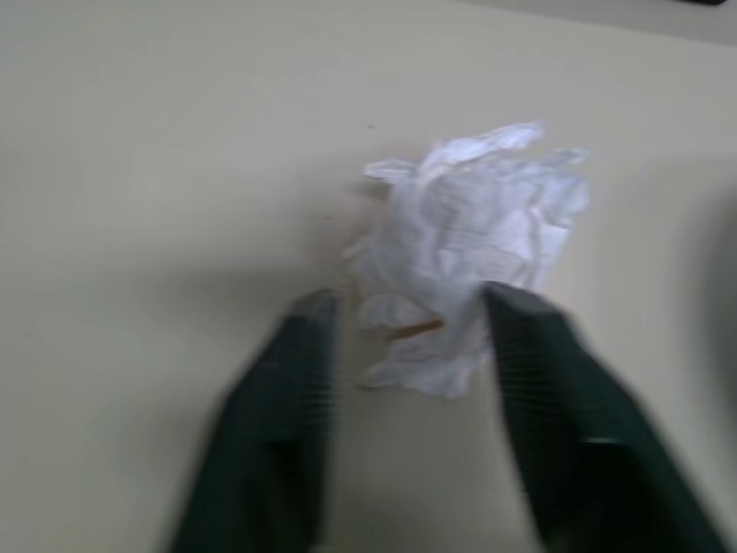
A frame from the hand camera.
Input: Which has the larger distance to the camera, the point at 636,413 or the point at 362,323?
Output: The point at 362,323.
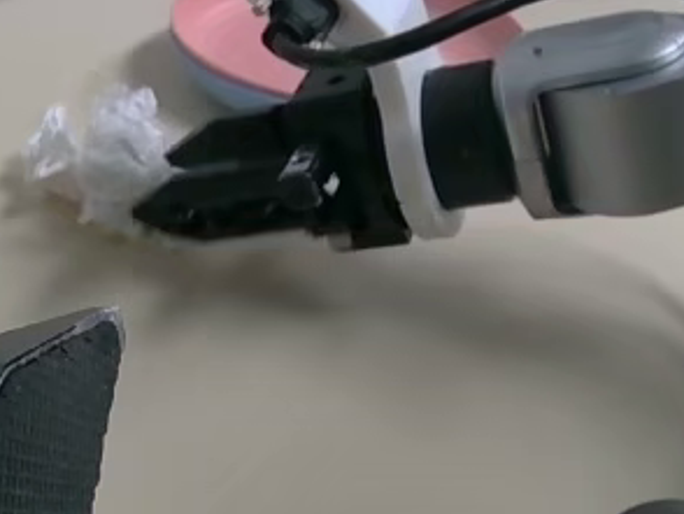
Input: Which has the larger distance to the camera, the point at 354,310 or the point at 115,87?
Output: The point at 115,87.
